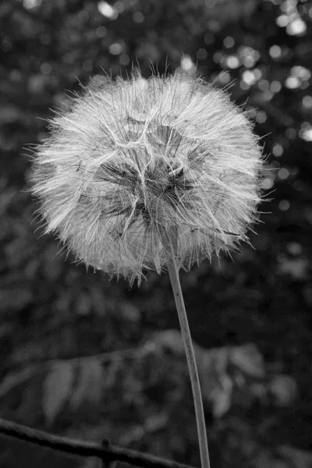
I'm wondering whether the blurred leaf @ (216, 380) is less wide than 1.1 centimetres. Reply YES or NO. NO
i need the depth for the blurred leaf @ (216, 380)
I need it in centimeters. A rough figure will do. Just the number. 58
